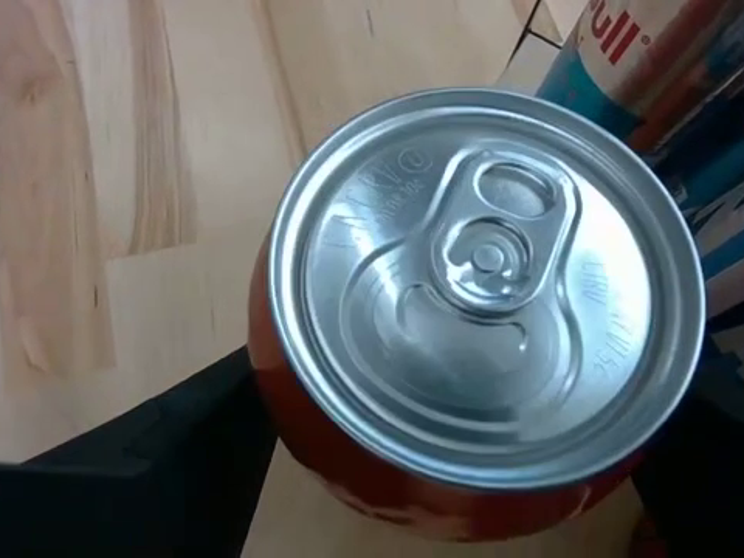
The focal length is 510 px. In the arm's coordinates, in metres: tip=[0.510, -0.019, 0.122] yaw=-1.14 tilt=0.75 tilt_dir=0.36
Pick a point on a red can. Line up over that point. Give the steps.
Red can: at (478, 303)
Going straight down, the gripper lands at: (452, 360)
Offset right in the picture ~ -0.003 m
Offset up in the picture ~ -0.001 m
Picture right, in the arm's axes = (cos(yaw), sin(yaw)) = (cos(-1.14), sin(-1.14)) = (0.418, -0.909)
Picture up, in the arm's axes = (-sin(yaw), cos(yaw)) = (0.909, 0.418)
Move = offset right * picture right + offset up * picture up = -0.003 * (0.418, -0.909) + (-0.001) * (0.909, 0.418) = (-0.002, 0.002) m
New position = tip + move = (0.510, -0.019) + (-0.002, 0.002) = (0.508, -0.017) m
Length of the move = sqrt((-0.002)**2 + 0.002**2) = 0.003 m
Lined up before the move (within 0.02 m)? 0.003 < 0.02, so yes
